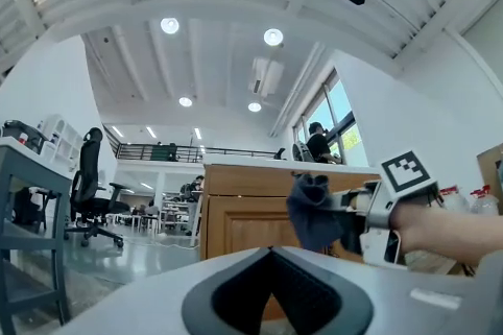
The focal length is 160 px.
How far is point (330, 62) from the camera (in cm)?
380.0
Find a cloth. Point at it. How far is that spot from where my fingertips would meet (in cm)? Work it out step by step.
Where the fingertips would meet: at (275, 243), depth: about 11.0 cm
Cloth: at (317, 229), depth: about 24.7 cm
Ahead = object depth - fingertip depth = 24.7 - 11.0 = 13.7 cm
Right of the fingertips: about 8.1 cm
Down from the fingertips: about 4.3 cm
Total distance = sqrt(ahead^2 + right^2 + down^2) = sqrt(13.7^2 + 8.1^2 + 4.3^2) = 16.5 cm
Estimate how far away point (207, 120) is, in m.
7.129
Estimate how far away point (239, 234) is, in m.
0.332
